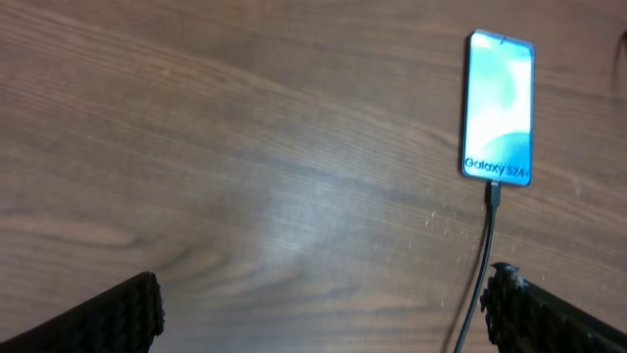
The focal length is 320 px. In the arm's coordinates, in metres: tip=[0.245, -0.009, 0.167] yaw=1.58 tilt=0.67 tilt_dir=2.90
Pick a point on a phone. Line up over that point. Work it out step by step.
Phone: at (499, 110)
Spot straight below the gripper: (270, 256)
Gap right in the image ≈ 0.223 m
Gap up in the image ≈ 0.145 m
Image right, in the arm's axes = (cos(yaw), sin(yaw)) = (cos(1.58), sin(1.58)) = (-0.009, 1.000)
Image up, in the arm's axes = (-sin(yaw), cos(yaw)) = (-1.000, -0.009)
Move = gap right × image right + gap up × image up = 0.223 × (-0.009, 1.000) + 0.145 × (-1.000, -0.009) = (-0.147, 0.222) m
Target = tip + move = (0.245, -0.009) + (-0.147, 0.222) = (0.098, 0.213) m
Distance to move = √((-0.147)² + 0.222²) = 0.266 m
Lined up before moving (within 0.02 m)? 0.266 ≥ 0.02, so no
